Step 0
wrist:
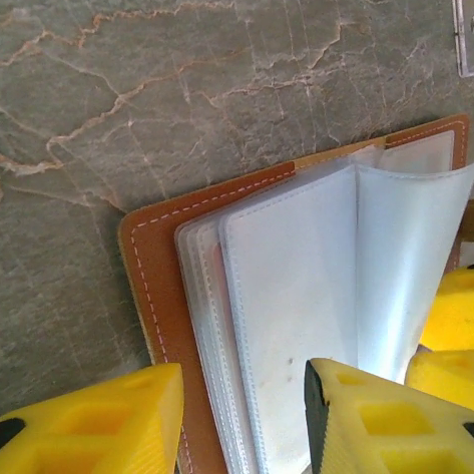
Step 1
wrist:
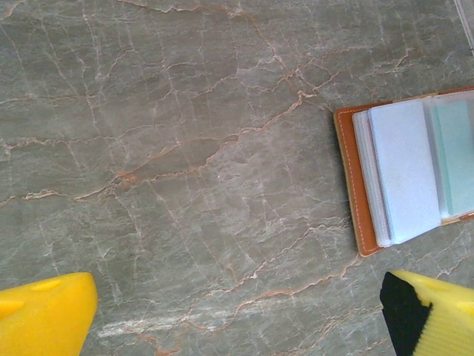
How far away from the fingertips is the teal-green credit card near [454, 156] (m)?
0.220
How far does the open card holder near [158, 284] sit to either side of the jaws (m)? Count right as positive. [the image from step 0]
-0.020
